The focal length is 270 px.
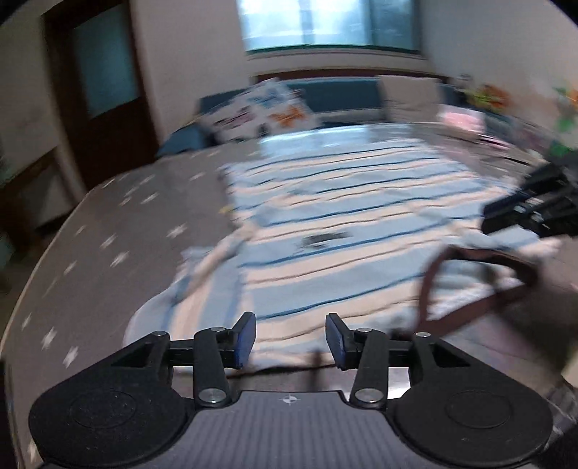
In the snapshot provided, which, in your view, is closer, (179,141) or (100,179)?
(179,141)

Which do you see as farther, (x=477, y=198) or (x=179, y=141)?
(x=179, y=141)

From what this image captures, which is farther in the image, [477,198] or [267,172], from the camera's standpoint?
[267,172]

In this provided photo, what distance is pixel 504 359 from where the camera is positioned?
0.485 ft

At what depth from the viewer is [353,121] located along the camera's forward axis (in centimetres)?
184.2

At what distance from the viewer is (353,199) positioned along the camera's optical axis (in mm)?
341

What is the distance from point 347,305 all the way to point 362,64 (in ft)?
9.244

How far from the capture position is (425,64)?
85.65 inches

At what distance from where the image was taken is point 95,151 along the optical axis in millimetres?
1770

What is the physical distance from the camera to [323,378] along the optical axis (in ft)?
0.544

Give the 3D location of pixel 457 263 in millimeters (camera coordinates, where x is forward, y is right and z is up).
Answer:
(223, 161, -10)

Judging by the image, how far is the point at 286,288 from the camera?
0.722 feet

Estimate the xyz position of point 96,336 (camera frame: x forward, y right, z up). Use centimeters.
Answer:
(20.3, -19.2, -8.2)

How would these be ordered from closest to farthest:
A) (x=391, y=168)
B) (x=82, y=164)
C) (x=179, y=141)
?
(x=391, y=168), (x=179, y=141), (x=82, y=164)

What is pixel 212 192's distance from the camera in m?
0.403

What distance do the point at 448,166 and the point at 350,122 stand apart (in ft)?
5.534

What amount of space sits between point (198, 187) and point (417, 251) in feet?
1.162

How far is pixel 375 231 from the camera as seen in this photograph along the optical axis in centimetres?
28.0

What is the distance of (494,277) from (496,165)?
38.3 cm

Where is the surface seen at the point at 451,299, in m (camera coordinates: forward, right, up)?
(0.195, 0.136, -0.039)

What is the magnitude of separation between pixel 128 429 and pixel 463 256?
280 mm

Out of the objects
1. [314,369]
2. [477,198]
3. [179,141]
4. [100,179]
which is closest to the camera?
[314,369]

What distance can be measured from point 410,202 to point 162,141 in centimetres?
202.8
